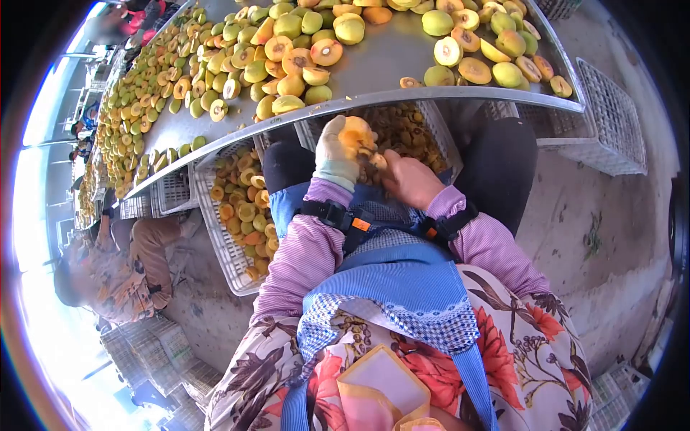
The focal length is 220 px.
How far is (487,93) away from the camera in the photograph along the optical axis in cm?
26.0

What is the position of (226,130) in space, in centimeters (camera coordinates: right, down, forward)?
(-32.6, -25.7, 47.2)

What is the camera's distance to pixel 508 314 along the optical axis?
0.553ft

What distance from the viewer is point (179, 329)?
1.33 meters

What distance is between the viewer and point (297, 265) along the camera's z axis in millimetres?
286

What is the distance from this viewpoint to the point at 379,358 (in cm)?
14.8

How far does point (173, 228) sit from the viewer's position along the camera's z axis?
0.89m

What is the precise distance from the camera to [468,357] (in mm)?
128

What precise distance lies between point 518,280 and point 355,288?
0.23 meters

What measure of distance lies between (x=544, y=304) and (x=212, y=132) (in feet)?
2.52

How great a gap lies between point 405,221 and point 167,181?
1.20m

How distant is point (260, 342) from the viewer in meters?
0.19

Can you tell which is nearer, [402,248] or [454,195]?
[454,195]

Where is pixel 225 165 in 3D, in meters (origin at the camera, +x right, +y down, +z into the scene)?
(-0.477, -0.241, 0.725)

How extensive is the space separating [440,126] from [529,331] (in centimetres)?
46.2

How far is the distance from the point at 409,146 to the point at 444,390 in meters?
0.58

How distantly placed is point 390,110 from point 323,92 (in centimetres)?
30.6

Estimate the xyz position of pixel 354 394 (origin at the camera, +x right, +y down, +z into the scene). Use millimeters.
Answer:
(3, 106, 111)

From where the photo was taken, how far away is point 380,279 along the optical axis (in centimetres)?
21.6
